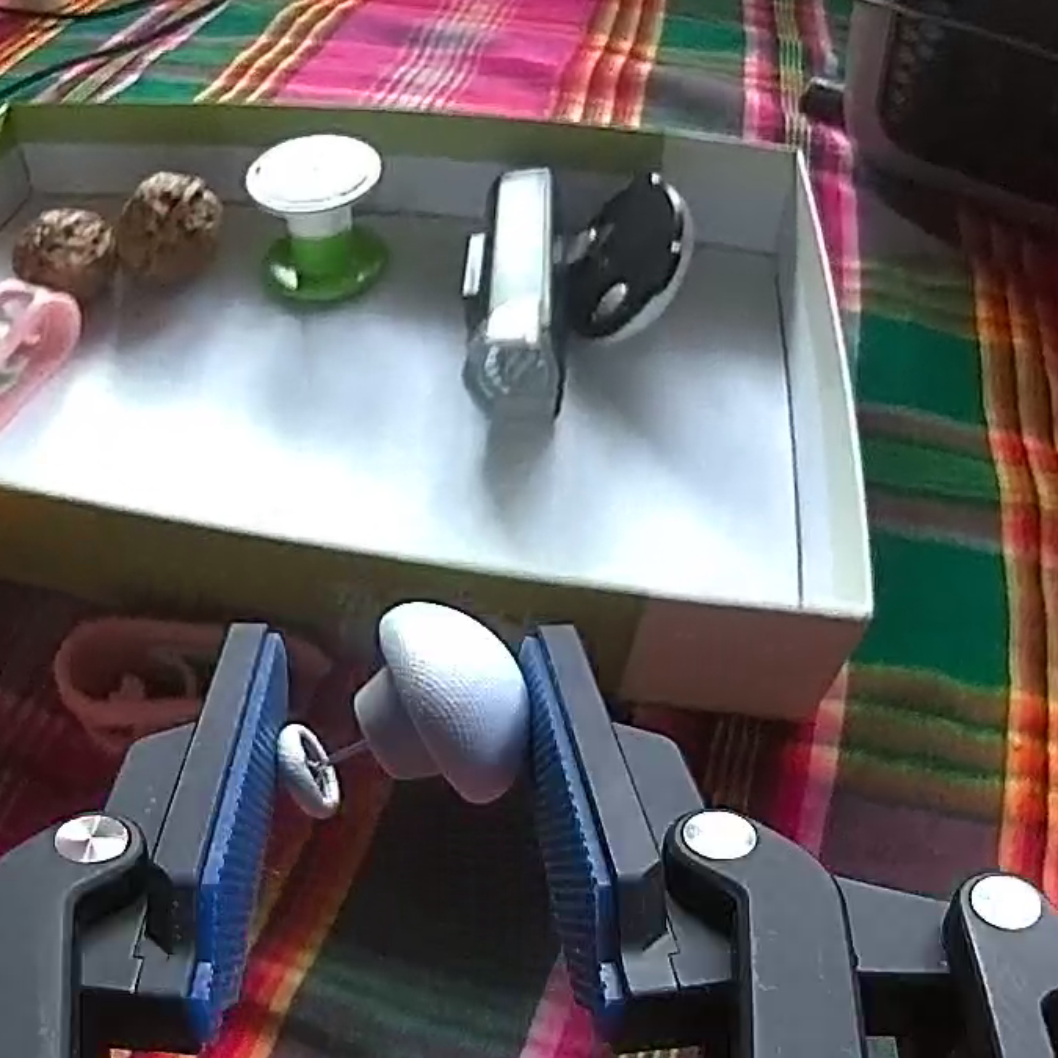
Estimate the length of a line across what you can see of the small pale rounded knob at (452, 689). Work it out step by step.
Physical size ≈ 1.9 cm
Endpoints: (424, 776), (475, 621)
Size in pixels = √((475 − 424)² + (776 − 621)²) = 163 px
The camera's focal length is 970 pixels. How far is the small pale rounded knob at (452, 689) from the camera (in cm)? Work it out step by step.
Depth = focal length × physical size / size in pixels = 970 × 1.9 / 163 = 11.3 cm
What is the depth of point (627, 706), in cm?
16.7
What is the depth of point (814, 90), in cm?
31.9
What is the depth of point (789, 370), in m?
0.222
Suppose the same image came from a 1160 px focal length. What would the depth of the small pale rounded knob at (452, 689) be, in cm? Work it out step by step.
Depth = focal length × physical size / size in pixels = 1160 × 1.9 / 163 = 13.5 cm
